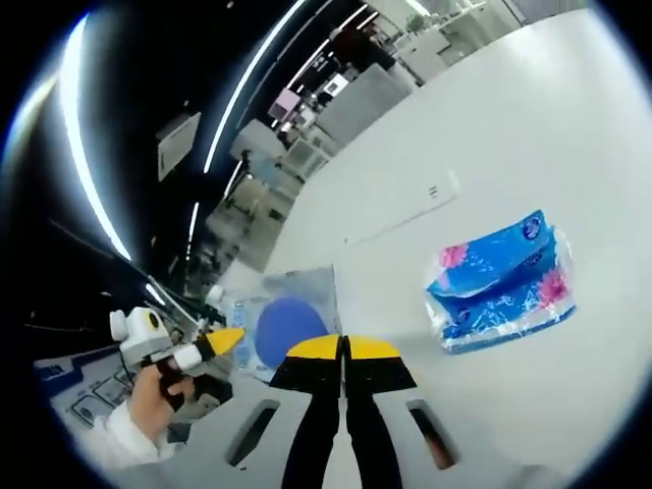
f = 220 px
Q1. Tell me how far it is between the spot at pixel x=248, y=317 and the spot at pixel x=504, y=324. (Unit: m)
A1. roughly 0.264 m

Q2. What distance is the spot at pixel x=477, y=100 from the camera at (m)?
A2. roughly 0.307 m

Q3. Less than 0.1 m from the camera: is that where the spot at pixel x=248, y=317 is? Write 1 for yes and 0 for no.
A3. 0

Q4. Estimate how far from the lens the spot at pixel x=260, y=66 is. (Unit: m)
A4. roughly 3.365 m

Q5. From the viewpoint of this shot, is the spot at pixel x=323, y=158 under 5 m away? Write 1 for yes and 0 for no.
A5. 1

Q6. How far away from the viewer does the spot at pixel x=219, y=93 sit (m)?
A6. roughly 2.805 m

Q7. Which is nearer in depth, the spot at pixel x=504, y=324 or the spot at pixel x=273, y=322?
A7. the spot at pixel x=504, y=324

